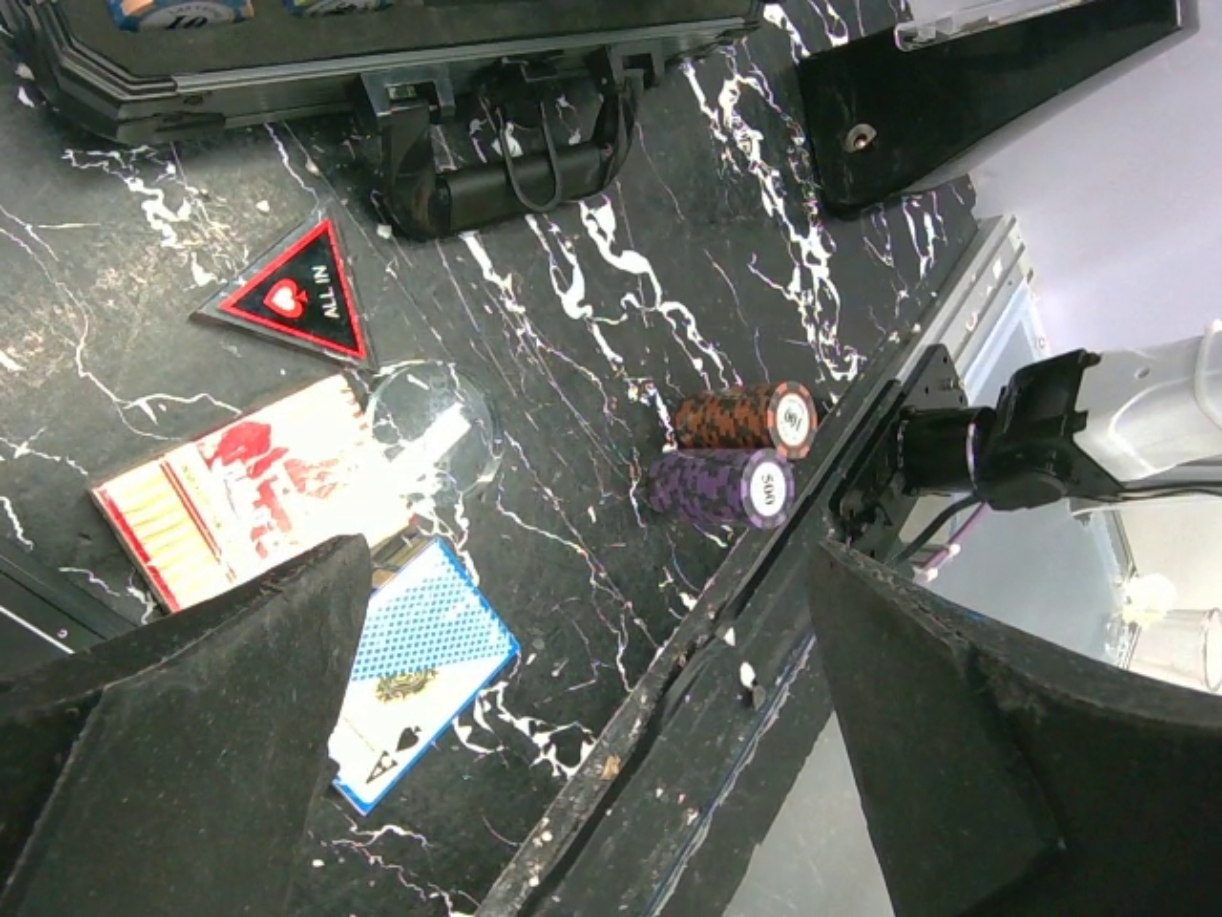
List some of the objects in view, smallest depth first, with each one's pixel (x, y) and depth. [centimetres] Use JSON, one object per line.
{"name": "red playing card box", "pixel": [205, 518], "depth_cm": 25.2}
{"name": "black plastic case", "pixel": [405, 67], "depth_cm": 26.6}
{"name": "black triangular all-in button", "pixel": [302, 293], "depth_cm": 28.7}
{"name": "blue playing card box", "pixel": [430, 642], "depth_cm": 30.4}
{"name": "clear plastic disc", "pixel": [440, 432], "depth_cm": 32.9}
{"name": "purple poker chip stack", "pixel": [711, 486], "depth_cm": 37.1}
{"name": "orange poker chip stack", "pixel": [783, 417], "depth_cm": 37.7}

